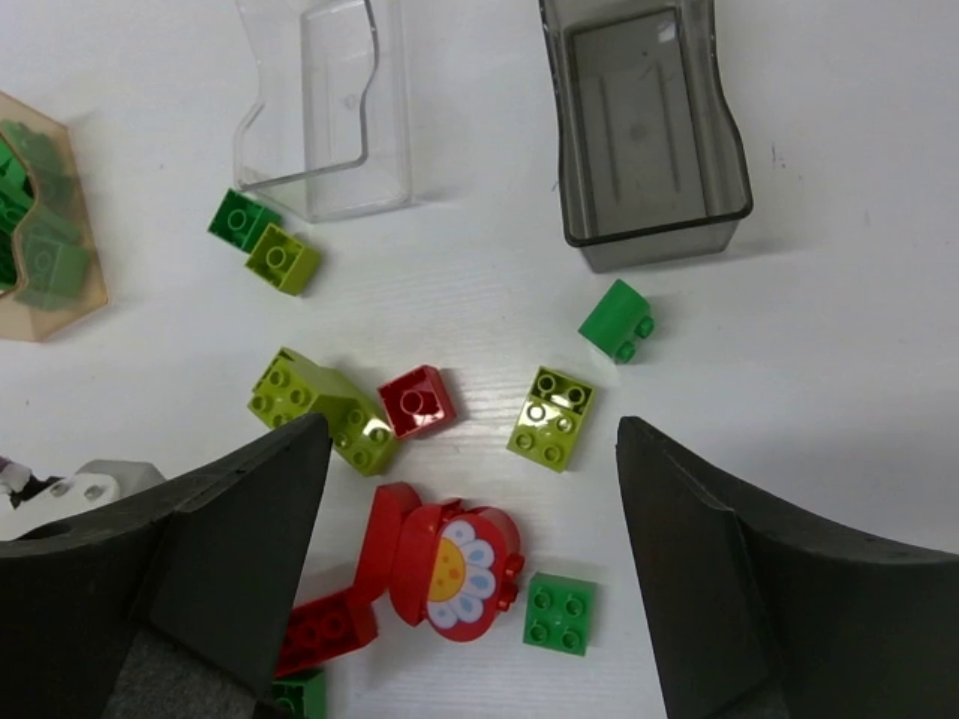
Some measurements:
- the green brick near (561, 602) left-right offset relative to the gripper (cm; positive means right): 4.0
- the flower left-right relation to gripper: left
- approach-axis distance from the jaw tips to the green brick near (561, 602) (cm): 1.2
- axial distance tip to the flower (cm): 2.0
